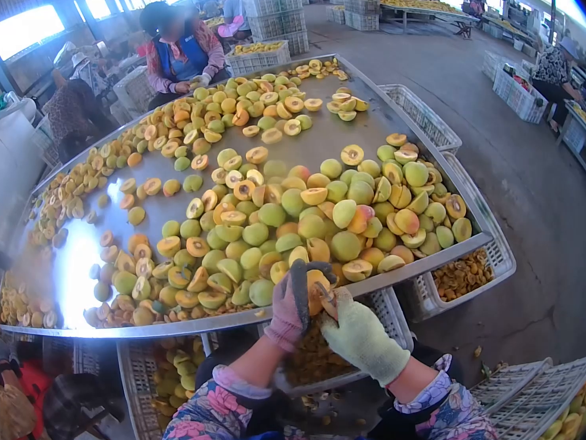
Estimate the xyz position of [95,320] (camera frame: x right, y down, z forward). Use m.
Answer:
(-0.554, 0.287, 0.471)

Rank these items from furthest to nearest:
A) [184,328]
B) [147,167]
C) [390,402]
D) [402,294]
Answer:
[147,167], [402,294], [184,328], [390,402]

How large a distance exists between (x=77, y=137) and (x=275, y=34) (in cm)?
204.1

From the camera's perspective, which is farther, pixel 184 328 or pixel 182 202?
pixel 182 202

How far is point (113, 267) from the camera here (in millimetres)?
563

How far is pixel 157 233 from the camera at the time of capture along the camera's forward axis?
0.629 meters

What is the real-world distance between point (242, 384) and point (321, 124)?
744 mm

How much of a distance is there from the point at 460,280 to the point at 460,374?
373mm

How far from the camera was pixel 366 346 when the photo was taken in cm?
27.6

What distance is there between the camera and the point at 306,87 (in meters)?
0.902

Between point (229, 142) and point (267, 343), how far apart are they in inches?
27.17

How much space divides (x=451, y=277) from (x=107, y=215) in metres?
1.256

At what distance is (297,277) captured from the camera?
0.330m

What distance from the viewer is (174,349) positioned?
70.2cm

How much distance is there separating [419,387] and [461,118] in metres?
1.776

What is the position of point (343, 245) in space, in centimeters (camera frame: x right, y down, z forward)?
(9.9, 5.0, 46.2)

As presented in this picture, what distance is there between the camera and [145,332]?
41.3 cm

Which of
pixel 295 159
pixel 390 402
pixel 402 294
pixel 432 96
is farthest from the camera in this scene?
pixel 432 96

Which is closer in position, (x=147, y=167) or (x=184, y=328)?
(x=184, y=328)

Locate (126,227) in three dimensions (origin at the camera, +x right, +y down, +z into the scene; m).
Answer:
(-0.578, 0.024, 0.700)

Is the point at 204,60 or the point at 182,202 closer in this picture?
the point at 182,202

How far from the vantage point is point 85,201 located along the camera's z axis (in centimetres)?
77.6

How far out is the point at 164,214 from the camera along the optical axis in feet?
2.173
